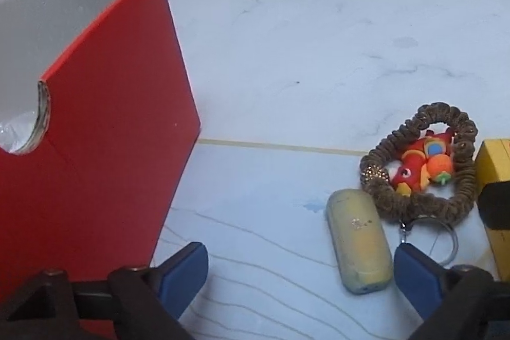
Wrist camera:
To grasp the yellow oblong case located at column 358, row 238, the gripper must open about 2 centimetres.
The depth of the yellow oblong case located at column 358, row 238 is 16 centimetres.
As the crow flies, the worktop located at column 363, row 40 to the yellow oblong case located at column 358, row 238 is 19 centimetres.
